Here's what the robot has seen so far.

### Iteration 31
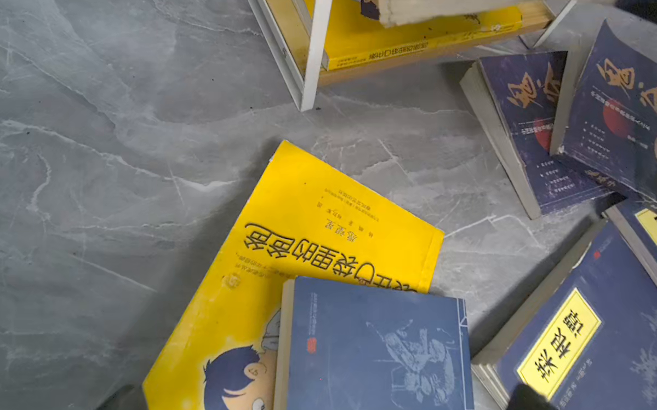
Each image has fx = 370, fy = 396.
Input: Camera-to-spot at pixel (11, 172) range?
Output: 10.2 inches

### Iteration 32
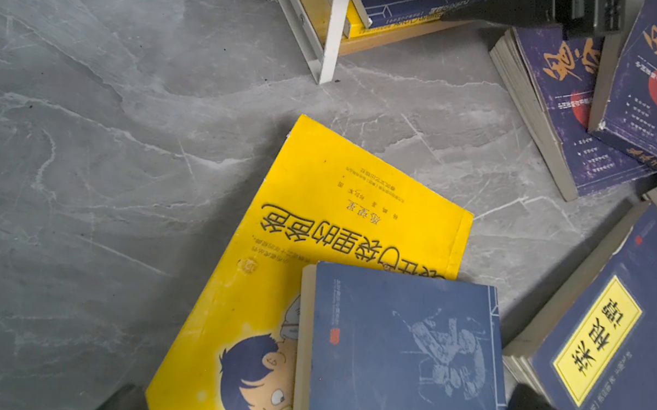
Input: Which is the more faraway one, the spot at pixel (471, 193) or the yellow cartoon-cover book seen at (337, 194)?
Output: the spot at pixel (471, 193)
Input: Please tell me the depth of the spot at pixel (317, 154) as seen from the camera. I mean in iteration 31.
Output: 12.2 inches
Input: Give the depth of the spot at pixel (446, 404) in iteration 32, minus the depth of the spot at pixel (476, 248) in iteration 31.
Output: -3.6 inches

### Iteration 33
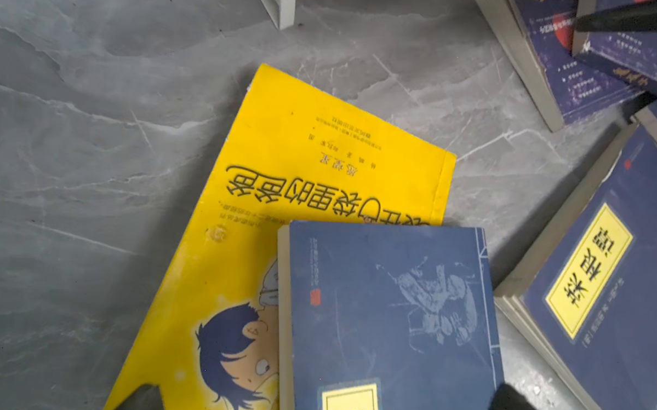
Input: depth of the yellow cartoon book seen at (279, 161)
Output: 8.7 inches
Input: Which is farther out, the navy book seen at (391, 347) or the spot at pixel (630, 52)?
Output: the spot at pixel (630, 52)
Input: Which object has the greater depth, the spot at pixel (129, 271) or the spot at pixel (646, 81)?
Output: the spot at pixel (646, 81)
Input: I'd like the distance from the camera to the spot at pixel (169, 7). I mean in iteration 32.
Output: 11.9 inches
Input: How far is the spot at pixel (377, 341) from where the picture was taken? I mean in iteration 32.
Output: 8.1 inches

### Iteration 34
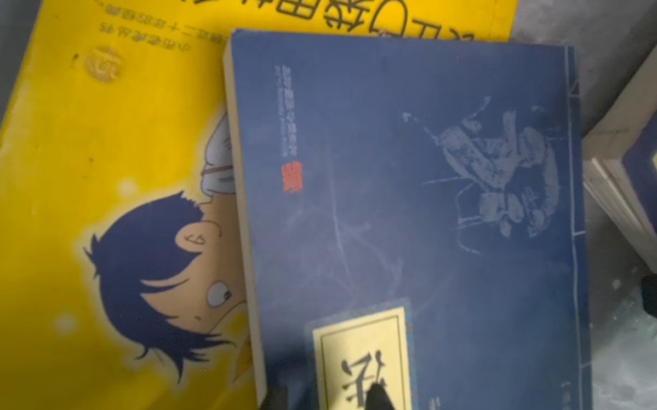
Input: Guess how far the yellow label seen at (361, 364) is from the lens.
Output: 4.1 inches
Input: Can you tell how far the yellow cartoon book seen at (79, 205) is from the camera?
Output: 4.0 inches
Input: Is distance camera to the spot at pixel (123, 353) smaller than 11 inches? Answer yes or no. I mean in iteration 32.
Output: yes
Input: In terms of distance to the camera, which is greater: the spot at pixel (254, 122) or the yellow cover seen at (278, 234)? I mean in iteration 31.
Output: the spot at pixel (254, 122)
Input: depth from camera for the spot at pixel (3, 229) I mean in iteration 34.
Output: 3.8 inches
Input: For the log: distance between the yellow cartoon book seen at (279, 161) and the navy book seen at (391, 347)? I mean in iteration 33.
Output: 4.6 inches
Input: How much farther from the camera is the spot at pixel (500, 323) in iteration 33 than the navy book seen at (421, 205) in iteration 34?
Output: 5.0 inches
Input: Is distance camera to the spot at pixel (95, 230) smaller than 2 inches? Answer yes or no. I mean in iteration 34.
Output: no
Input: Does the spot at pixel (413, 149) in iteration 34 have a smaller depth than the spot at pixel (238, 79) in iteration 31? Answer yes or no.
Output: yes
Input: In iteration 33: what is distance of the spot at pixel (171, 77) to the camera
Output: 9.8 inches
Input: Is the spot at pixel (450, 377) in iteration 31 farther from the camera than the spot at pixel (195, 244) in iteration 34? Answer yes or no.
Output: yes
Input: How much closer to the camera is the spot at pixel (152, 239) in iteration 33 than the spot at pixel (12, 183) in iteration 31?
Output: 1.5 inches
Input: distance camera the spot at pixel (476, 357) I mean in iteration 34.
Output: 4.9 inches
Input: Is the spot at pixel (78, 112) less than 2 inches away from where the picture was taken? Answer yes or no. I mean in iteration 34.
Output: no
